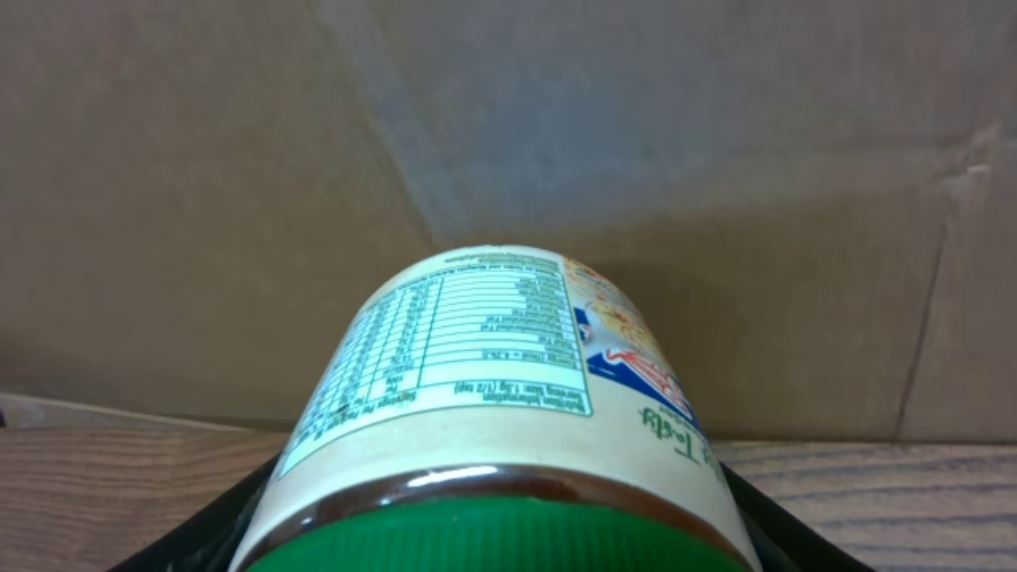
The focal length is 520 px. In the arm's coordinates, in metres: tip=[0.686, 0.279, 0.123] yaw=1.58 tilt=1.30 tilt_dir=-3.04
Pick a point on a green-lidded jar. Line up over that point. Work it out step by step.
Green-lidded jar: at (499, 447)
Going straight down, the gripper lands at: (502, 473)
Error right in the image ≈ 0.011 m
Error up in the image ≈ -0.016 m (as if seen from straight overhead; perspective puts the point's pixel above the landing spot)
Image right, in the arm's axes = (cos(yaw), sin(yaw)) = (cos(1.58), sin(1.58)) = (-0.009, 1.000)
Image up, in the arm's axes = (-sin(yaw), cos(yaw)) = (-1.000, -0.009)
Move = error right × image right + error up × image up = 0.011 × (-0.009, 1.000) + (-0.016) × (-1.000, -0.009) = (0.016, 0.011) m
New position = tip + move = (0.686, 0.279) + (0.016, 0.011) = (0.702, 0.290) m
Distance to move = √(0.016² + 0.011²) = 0.019 m
Already lined up (within 0.02 m)? 0.019 < 0.02, so yes
